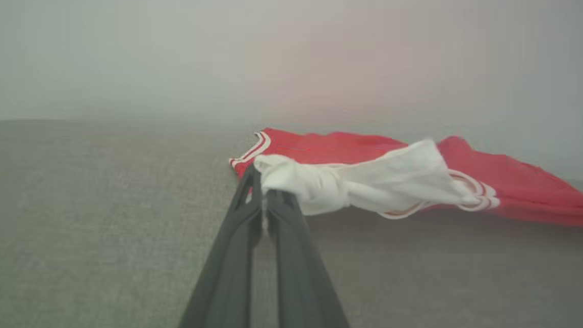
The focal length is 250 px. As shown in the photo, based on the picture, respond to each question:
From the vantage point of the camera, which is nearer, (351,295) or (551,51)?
(351,295)

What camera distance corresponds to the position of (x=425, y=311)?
17.1 centimetres

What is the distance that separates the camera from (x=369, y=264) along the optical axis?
189 millimetres

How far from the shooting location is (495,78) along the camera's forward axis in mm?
418

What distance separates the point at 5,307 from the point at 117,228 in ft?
0.219

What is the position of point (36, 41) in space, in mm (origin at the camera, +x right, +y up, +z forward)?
(-429, 206, 370)

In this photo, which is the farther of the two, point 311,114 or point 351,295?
point 311,114

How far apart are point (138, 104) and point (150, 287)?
1.354 feet

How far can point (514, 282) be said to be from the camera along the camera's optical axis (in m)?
0.203

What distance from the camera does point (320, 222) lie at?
8.21 inches

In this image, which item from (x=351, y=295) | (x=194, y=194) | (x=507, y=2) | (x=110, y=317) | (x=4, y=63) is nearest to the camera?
(x=110, y=317)

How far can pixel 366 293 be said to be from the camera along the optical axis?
0.565 feet

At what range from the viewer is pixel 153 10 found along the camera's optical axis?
34.5 cm

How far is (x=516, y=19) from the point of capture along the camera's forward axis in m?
0.356

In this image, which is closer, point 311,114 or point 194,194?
point 194,194

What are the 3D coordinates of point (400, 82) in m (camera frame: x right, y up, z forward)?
(0.182, 0.137, 0.422)

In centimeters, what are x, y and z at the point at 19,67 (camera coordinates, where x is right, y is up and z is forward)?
(-49.6, 17.6, 40.0)

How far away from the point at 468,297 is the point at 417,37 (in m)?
0.347

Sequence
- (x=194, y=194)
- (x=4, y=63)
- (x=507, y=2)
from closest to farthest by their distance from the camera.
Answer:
(x=194, y=194) < (x=507, y=2) < (x=4, y=63)

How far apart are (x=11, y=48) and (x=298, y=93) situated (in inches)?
20.10

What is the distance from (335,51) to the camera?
0.388 metres

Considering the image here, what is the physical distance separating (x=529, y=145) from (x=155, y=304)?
2.231ft
